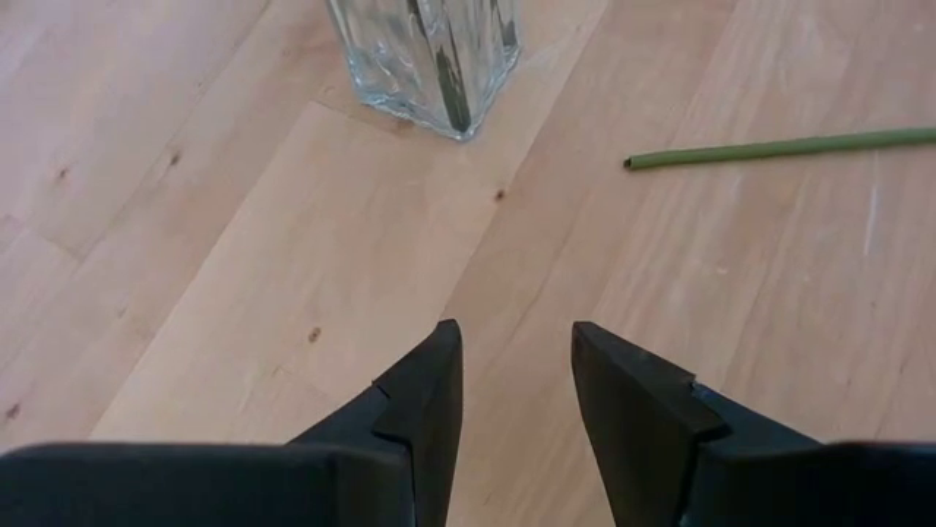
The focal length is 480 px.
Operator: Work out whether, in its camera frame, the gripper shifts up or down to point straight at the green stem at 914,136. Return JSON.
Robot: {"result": "up"}
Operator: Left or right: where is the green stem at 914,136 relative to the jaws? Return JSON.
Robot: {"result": "right"}
